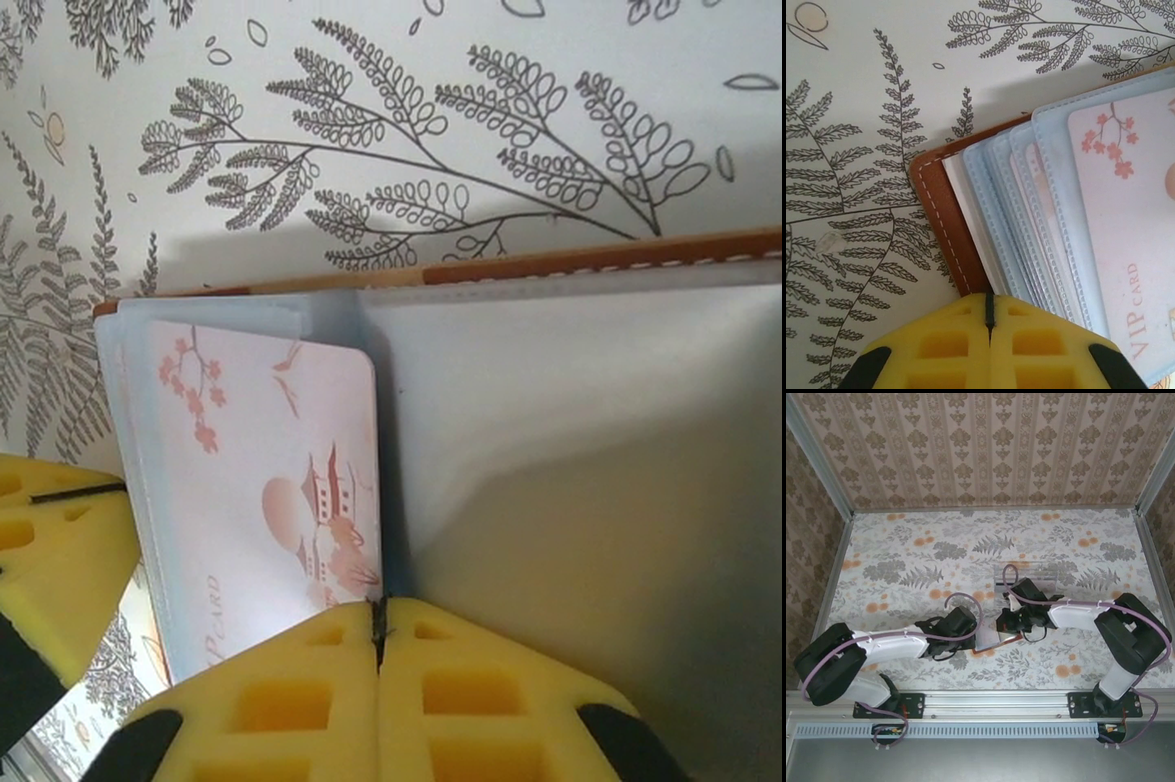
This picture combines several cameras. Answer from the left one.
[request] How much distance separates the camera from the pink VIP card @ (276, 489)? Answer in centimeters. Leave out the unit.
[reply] 10.1
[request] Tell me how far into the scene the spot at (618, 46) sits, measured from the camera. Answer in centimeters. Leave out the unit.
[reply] 7.3
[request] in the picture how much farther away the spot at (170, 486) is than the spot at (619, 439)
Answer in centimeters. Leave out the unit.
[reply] 5.0
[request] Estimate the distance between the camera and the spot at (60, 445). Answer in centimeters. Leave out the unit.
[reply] 18.3
